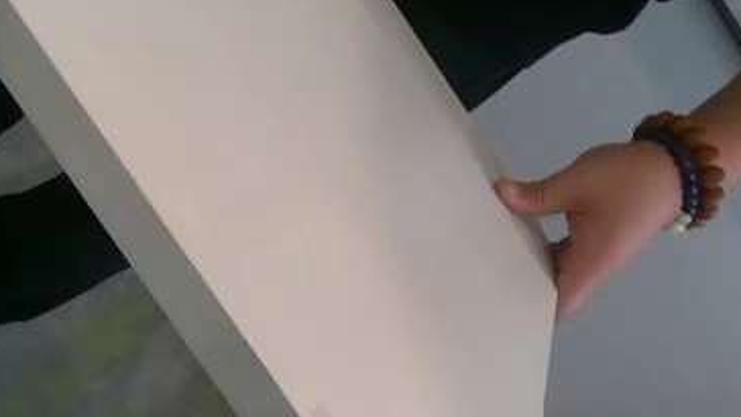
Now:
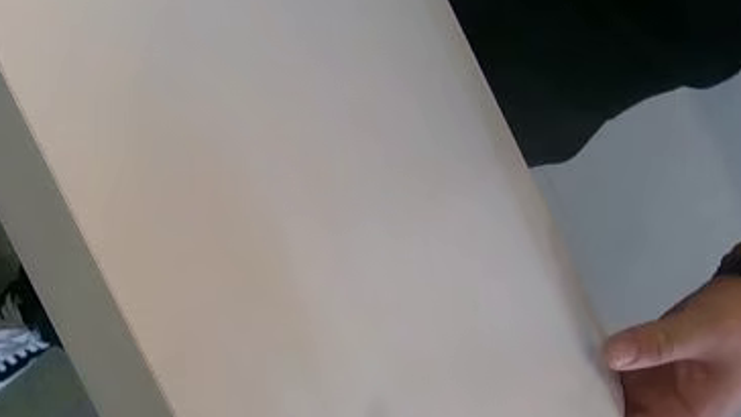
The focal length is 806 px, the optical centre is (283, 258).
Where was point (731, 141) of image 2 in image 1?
[664, 68]
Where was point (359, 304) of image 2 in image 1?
[286, 161]
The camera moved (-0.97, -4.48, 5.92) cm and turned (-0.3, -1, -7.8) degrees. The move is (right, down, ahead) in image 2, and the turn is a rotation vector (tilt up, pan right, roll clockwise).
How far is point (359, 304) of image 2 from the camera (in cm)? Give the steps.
Match in image 1: (286, 161)
Lens distortion: small
Corrected for the turn = (286, 161) rotated by (0.3, 1, 7.8) degrees = (313, 159)
Disparity in y = 159 − 304 = -145 px
Pixels from centre = 159 − 258 = -99 px
Depth = (focal length × move down − pixels from centre × move ahead) ÷ disparity = (806 × (-4.48) − (-99) × 5.92) ÷ (-145) = (-3610.88 − (-586.08)) ÷ (-145) = -3024.8 ÷ (-145) = 20.9 cm
